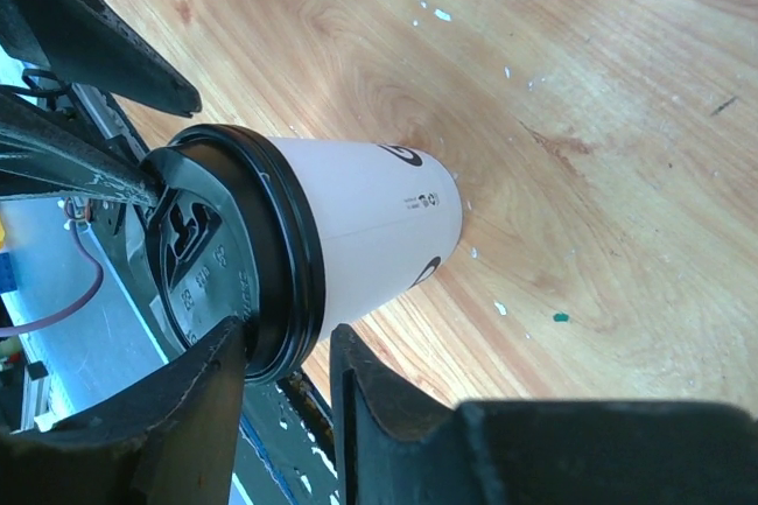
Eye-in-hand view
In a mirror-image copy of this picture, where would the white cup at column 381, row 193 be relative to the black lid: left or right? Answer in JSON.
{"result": "left"}
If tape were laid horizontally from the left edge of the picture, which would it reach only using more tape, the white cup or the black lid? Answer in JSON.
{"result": "the white cup"}
